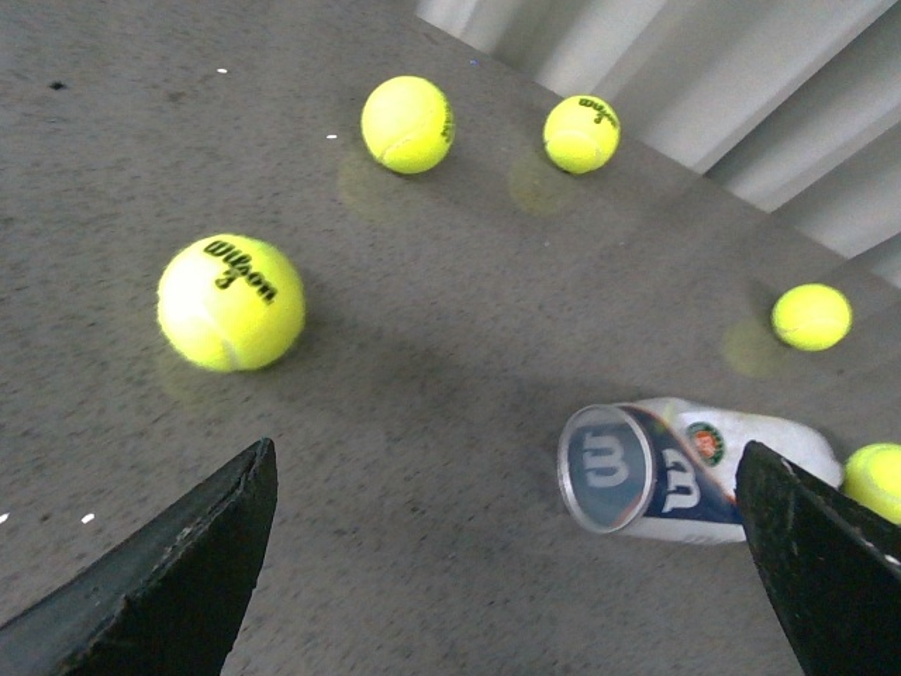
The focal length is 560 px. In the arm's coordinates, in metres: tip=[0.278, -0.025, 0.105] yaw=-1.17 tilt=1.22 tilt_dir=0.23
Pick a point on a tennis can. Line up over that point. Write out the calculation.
Tennis can: at (690, 472)
Spot straight below the gripper: (267, 648)
Gap right in the picture ≈ 0.202 m
Gap up in the picture ≈ 0.093 m
Picture right, in the arm's axes = (cos(yaw), sin(yaw)) = (cos(-1.17), sin(-1.17)) = (0.390, -0.921)
Picture up, in the arm's axes = (-sin(yaw), cos(yaw)) = (0.921, 0.390)
Move = gap right * picture right + gap up * picture up = 0.202 * (0.390, -0.921) + 0.093 * (0.921, 0.390) = (0.164, -0.150) m
Target = tip + move = (0.278, -0.025) + (0.164, -0.150) = (0.442, -0.175) m
Distance to move = sqrt(0.164^2 + (-0.150)^2) = 0.222 m
Lined up already (within 0.02 m)? 0.222 >= 0.02, so no
